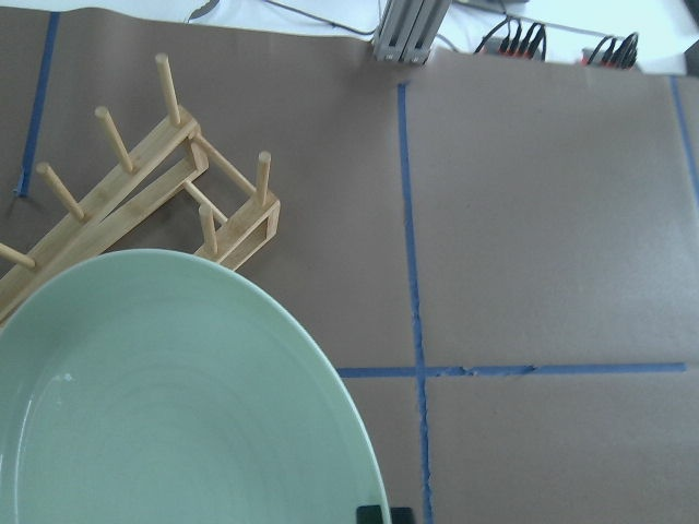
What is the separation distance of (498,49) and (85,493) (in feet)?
2.451

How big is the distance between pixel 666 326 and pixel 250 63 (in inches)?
22.85

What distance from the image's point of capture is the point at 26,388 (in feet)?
0.662

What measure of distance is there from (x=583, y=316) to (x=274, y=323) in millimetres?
491

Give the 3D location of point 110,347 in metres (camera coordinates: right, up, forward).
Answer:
(-0.095, -0.033, 0.201)

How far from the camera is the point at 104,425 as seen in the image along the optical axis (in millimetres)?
197

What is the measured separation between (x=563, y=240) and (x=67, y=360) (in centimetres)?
54.9

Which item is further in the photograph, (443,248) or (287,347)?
(443,248)

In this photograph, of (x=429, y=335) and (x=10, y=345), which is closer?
(x=10, y=345)

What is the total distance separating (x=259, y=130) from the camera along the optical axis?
1.889 feet

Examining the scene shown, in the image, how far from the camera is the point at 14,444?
20.0cm

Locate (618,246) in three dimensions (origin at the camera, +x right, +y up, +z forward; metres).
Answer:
(0.327, 0.023, 0.619)

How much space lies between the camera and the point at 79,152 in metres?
0.530

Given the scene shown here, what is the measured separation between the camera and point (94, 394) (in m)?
0.200

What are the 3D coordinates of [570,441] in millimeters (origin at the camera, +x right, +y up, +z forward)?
(231, -185, 532)

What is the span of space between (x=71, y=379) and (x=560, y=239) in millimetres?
548

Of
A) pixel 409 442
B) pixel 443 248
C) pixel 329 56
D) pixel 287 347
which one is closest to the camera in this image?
pixel 287 347

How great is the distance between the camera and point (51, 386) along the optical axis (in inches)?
7.99

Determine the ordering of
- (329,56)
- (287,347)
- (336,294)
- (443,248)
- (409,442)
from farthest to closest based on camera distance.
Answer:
(329,56) → (443,248) → (336,294) → (409,442) → (287,347)

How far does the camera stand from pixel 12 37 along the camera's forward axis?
0.553m

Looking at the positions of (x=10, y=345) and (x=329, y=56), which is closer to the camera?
(x=10, y=345)

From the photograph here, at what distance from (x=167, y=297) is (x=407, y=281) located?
382mm

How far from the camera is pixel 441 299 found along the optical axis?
55.5cm
